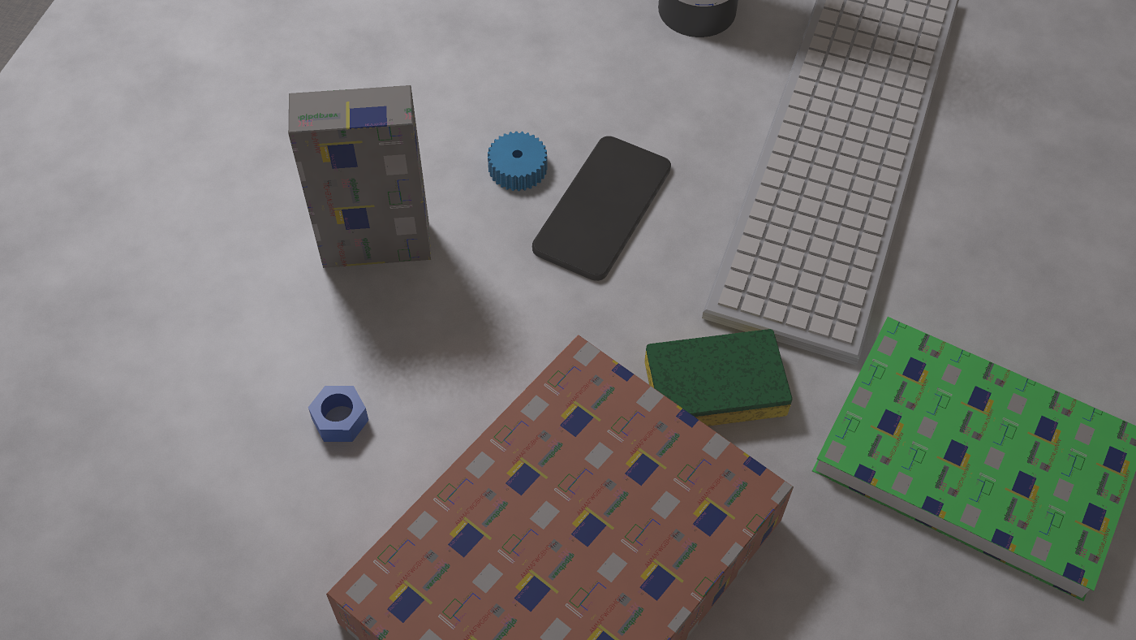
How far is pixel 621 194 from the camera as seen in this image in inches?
44.35

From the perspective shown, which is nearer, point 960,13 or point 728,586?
point 728,586

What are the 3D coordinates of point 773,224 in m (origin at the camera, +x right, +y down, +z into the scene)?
(0.175, -0.081, 1.104)

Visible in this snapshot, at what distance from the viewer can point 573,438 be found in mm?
941

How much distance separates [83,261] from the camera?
42.99 inches

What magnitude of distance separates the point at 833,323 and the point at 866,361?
0.046 metres

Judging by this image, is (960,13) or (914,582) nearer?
(914,582)

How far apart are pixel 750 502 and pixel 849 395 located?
146mm

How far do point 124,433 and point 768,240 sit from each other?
1.782 ft

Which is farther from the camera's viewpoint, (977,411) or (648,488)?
(977,411)

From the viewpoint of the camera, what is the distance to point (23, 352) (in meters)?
1.044

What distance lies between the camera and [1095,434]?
990 mm

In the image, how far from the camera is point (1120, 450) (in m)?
0.983

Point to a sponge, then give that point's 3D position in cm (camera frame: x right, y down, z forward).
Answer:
(722,376), at (12.0, 4.4, 101.0)

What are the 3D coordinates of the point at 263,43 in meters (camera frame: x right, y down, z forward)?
(-0.289, -0.262, 1.229)

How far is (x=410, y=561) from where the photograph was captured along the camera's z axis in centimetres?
88.8

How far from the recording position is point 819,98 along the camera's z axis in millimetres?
1180

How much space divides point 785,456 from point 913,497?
100mm
